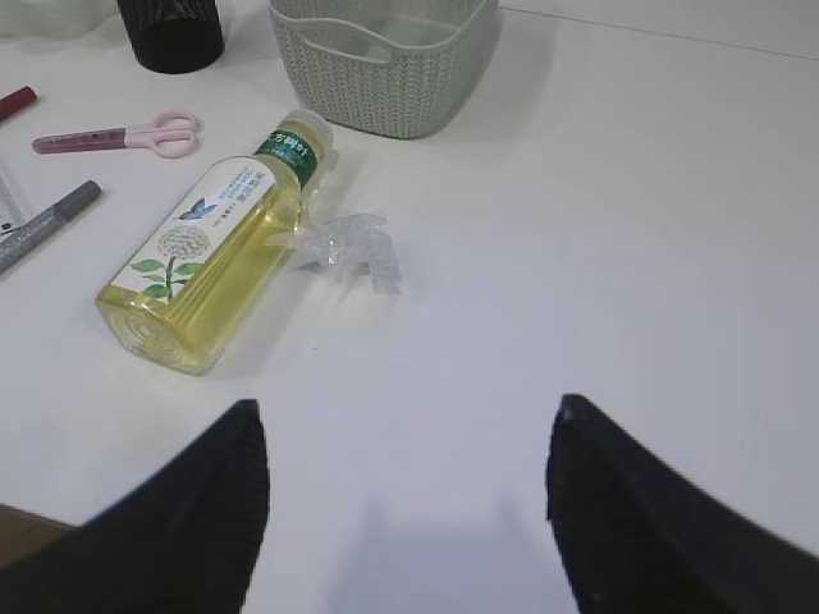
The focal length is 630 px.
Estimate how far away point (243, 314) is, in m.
0.401
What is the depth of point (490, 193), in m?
0.477
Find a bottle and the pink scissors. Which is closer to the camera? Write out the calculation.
Bottle: at (174, 306), depth ~ 33.5 cm
Pink scissors: at (158, 133), depth ~ 50.0 cm
Comparison: 33.5 < 50.0
Closer to the camera: bottle
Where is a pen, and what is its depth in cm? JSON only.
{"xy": [30, 236], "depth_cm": 42.7}
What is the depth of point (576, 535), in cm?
10.5
